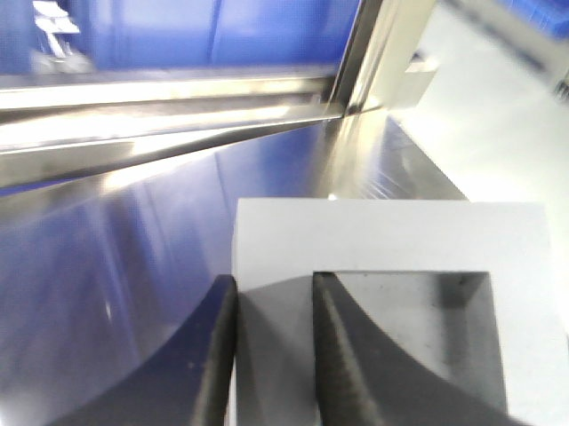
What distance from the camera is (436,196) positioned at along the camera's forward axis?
0.47 meters

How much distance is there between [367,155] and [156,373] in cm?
44.9

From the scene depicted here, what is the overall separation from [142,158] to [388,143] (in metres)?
0.28

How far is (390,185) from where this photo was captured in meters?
0.47

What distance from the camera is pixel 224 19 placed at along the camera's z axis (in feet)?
1.52

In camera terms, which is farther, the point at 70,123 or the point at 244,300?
the point at 70,123

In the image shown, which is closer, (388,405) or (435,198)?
(388,405)

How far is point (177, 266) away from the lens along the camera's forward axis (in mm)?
359

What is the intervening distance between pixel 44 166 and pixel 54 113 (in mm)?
51

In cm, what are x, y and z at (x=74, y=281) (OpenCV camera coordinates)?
(-15.1, 6.5, 33.4)

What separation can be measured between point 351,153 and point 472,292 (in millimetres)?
388

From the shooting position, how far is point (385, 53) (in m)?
0.47

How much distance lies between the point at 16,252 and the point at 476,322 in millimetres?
338

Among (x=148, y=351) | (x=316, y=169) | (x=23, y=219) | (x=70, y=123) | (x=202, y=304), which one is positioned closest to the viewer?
(x=202, y=304)

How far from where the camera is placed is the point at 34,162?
15.11 inches

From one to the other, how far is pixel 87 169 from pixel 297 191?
20.0 centimetres

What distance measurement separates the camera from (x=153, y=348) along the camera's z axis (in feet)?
1.03

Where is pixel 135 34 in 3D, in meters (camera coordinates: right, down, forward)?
(-0.136, -0.159, 0.434)

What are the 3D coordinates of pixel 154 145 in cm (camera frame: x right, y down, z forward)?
(-12.0, -5.0, 43.9)

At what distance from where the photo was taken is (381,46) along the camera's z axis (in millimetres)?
464

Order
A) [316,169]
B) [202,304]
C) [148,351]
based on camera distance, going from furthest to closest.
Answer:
[316,169]
[148,351]
[202,304]

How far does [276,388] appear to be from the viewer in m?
0.10
